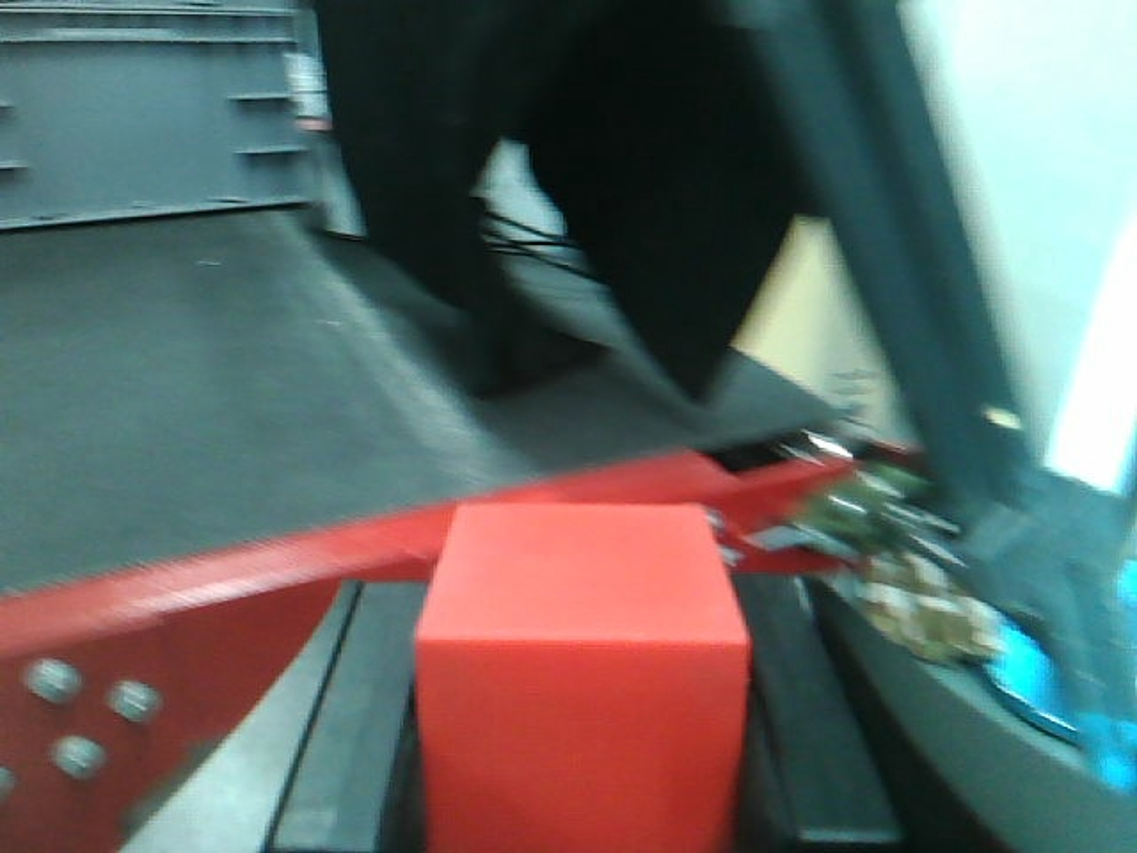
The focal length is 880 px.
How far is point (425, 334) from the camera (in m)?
0.85
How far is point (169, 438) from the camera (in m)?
0.60
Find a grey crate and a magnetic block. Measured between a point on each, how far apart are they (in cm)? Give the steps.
Grey crate: at (139, 111), depth: about 110.6 cm
Magnetic block: at (581, 644), depth: about 8.5 cm
Gap across the image: about 64.8 cm
Depth gap = 110.6 - 8.5 = 102.1 cm
Total distance = sqrt(gap across the image^2 + depth gap^2) = sqrt(64.8^2 + 102.1^2) = 120.9 cm
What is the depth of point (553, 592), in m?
0.09
